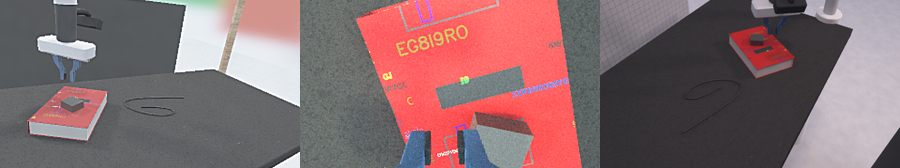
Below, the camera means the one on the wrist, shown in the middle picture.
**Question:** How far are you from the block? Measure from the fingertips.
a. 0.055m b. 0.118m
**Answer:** a

